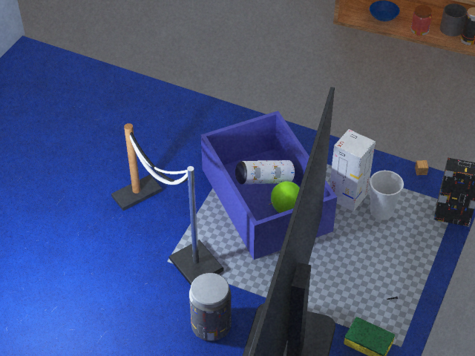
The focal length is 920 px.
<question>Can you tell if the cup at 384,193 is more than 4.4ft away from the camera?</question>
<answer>Yes.</answer>
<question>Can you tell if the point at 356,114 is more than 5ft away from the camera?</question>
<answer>Yes.</answer>
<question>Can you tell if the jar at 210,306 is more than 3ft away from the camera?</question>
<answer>Yes.</answer>
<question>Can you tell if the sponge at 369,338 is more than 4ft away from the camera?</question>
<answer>Yes.</answer>
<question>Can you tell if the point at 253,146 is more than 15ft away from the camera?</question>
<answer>No.</answer>
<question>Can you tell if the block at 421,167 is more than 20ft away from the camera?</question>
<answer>No.</answer>
